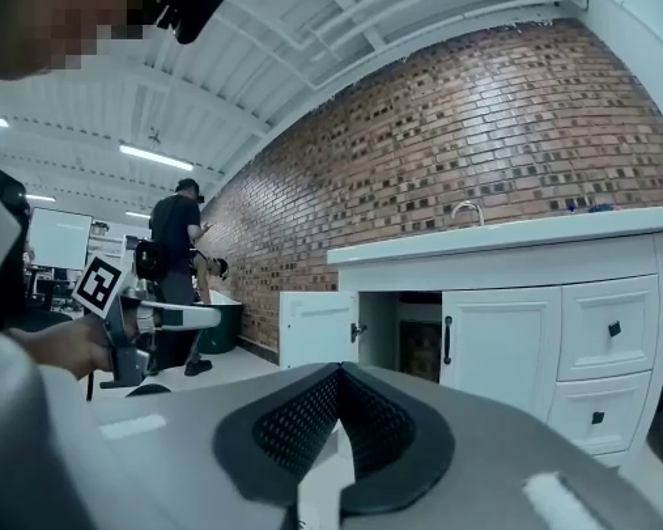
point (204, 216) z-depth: 165.2 inches
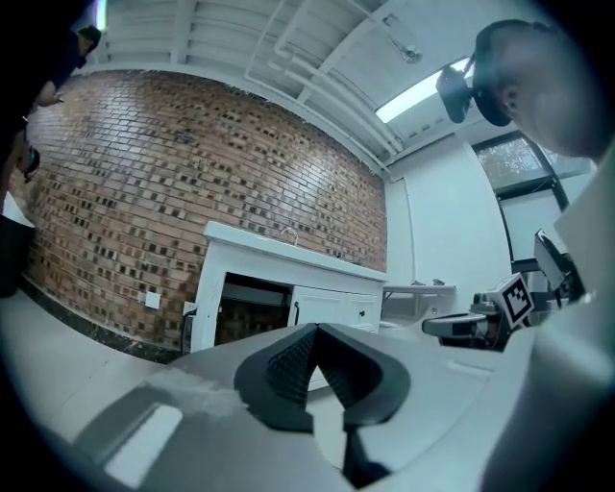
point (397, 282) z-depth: 61.4 inches
